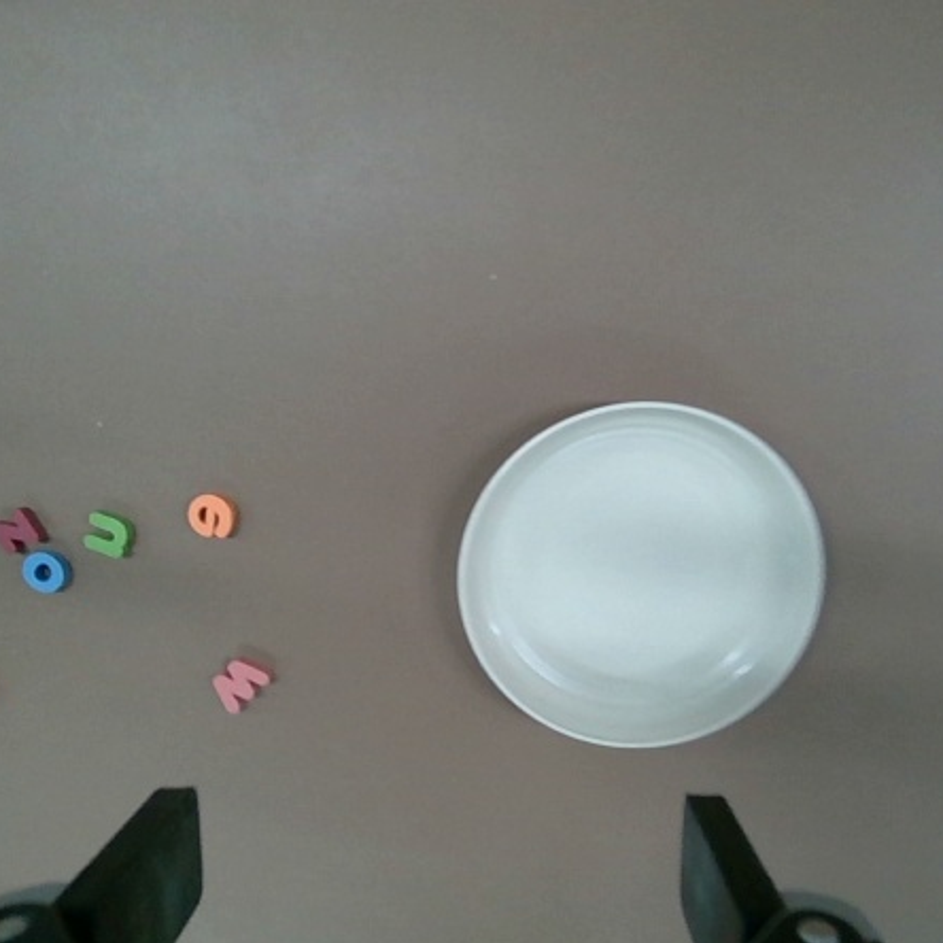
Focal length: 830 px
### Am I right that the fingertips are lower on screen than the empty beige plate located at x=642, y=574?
yes

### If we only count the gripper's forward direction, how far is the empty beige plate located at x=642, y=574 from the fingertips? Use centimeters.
roughly 30.5 centimeters

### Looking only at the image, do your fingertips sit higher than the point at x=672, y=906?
yes

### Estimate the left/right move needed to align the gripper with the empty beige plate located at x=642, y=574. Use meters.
0.093 meters to the right

